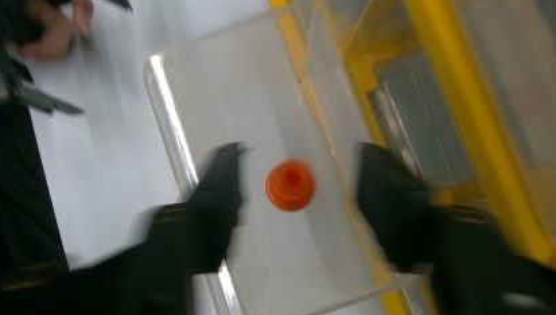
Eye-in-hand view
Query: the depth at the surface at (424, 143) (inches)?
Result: ~7.9 in
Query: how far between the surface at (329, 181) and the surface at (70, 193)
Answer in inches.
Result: ~10.7 in
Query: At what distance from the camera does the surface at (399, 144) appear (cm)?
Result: ~20.4 cm
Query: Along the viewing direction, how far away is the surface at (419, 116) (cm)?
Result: ~20.3 cm
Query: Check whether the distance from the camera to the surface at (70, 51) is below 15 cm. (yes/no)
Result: No
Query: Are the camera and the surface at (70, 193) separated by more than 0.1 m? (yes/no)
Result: Yes
